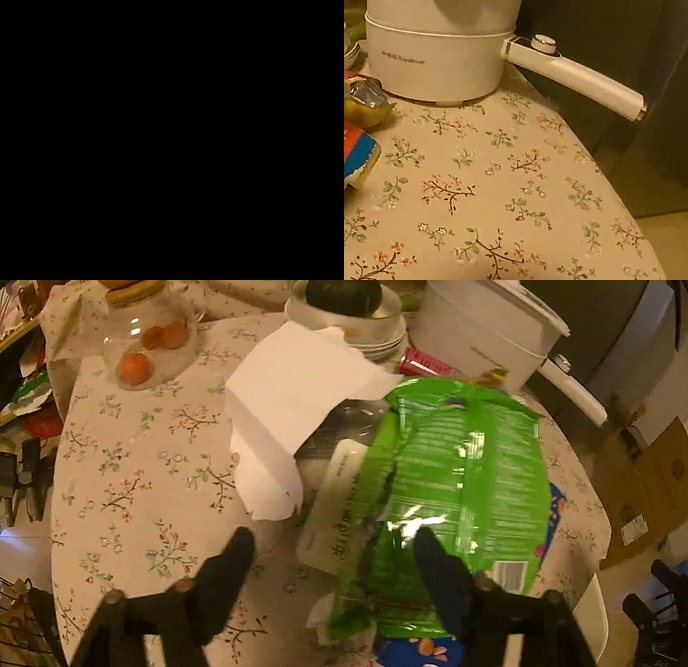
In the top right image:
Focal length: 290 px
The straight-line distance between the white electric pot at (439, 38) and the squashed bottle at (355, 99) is 124 mm.
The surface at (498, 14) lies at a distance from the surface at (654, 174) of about 471 mm.
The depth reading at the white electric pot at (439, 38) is 331 mm.
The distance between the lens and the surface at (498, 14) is 348 mm.
